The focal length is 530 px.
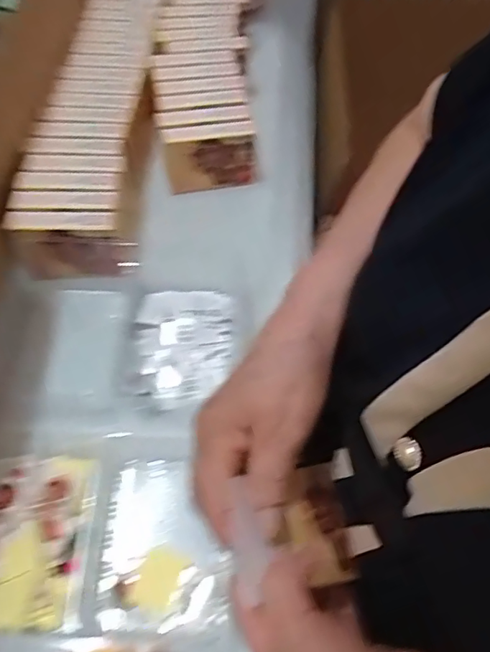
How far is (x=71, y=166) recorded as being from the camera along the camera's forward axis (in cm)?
49.4

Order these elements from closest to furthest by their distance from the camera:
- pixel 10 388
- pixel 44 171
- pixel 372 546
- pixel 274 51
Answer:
pixel 372 546 < pixel 10 388 < pixel 44 171 < pixel 274 51

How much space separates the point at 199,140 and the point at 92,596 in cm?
41.0

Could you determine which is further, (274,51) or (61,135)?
(274,51)

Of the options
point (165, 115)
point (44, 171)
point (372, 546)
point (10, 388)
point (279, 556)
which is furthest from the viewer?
point (165, 115)

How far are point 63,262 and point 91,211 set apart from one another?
54 millimetres

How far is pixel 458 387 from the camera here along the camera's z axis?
0.236m

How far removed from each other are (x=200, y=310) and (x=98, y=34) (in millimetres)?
353

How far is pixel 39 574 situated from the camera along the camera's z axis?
344 millimetres

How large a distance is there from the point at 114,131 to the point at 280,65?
0.280 metres

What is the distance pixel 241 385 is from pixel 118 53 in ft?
1.531

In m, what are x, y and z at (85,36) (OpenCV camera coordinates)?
(-0.176, -0.319, 0.592)

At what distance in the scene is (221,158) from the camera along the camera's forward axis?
546mm

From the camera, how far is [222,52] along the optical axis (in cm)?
60.1

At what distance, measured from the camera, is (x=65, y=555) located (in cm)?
35.4

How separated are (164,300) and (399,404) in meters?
0.270

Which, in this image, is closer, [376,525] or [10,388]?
[376,525]

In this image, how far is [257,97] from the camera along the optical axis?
0.652 metres

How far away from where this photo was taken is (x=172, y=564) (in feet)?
1.235

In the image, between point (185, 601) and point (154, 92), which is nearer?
point (185, 601)

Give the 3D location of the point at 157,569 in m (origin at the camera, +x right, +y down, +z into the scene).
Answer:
(-0.063, 0.176, 0.373)

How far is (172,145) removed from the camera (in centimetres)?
52.2

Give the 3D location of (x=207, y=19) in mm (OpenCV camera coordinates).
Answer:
(-44, -356, 632)
